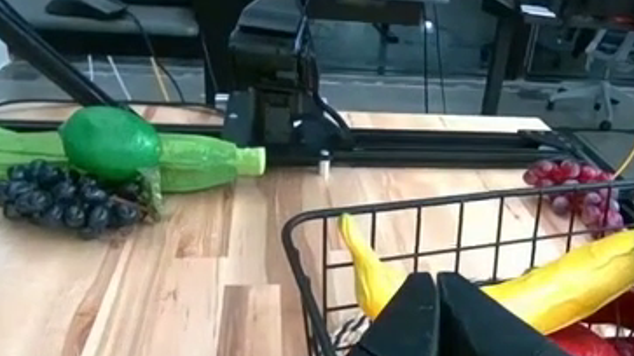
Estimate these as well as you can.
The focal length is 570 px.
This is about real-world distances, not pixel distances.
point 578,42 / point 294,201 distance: 319 centimeters.
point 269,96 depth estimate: 64 centimeters.
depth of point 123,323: 41 centimeters.
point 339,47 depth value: 354 centimeters.
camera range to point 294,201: 58 centimeters.
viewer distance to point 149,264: 48 centimeters.
